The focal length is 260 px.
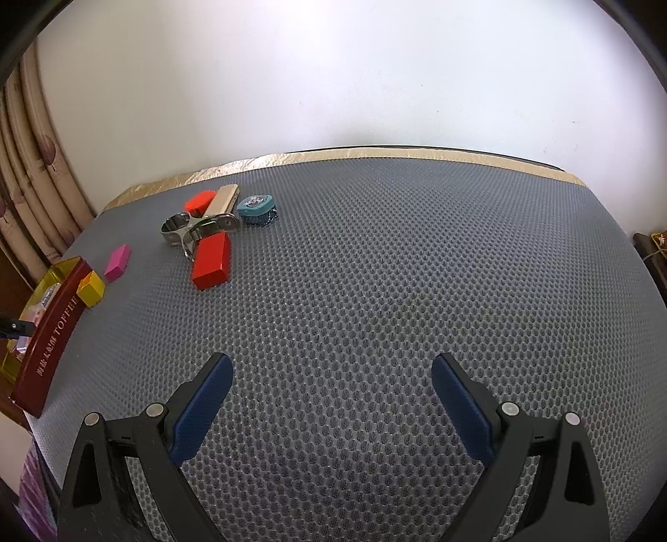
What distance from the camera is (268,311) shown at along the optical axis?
17.5 centimetres

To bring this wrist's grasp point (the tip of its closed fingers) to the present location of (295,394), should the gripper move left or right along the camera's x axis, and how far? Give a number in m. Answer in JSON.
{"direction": "left", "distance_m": 0.021}

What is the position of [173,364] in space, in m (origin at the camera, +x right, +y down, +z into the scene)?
(-0.114, 0.057, 0.155)

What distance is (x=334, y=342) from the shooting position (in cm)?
15.3

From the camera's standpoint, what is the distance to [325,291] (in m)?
0.180

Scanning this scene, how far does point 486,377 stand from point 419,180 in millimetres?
228

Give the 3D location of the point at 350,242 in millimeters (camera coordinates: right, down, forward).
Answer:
(15, -35, 211)

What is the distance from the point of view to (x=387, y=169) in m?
0.294

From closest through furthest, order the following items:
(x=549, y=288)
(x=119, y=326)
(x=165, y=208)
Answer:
(x=549, y=288), (x=119, y=326), (x=165, y=208)

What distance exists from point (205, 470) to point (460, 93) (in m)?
0.493

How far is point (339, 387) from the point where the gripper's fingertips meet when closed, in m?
0.019

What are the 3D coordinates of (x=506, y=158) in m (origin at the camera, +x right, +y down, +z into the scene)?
(0.283, -0.206, 0.309)

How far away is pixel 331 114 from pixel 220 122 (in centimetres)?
21.0

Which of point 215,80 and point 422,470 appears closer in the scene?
point 422,470

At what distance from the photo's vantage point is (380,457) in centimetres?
10.4

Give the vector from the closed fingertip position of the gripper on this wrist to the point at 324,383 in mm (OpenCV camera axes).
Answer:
(-5, 17, 5)

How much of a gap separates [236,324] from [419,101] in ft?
1.245

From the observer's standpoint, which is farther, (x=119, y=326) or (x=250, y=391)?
(x=119, y=326)

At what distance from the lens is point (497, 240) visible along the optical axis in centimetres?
18.6

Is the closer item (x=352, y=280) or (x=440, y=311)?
(x=440, y=311)

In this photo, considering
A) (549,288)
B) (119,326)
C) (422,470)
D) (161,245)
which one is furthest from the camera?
(161,245)

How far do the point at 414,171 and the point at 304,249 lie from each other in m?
0.179

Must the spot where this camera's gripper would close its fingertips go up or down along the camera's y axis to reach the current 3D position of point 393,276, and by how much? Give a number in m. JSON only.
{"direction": "up", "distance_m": 0.043}

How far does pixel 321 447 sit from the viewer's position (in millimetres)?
111

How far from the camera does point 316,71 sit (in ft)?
0.943

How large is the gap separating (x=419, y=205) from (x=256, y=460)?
24.6 centimetres

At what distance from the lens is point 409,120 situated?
12.72 inches
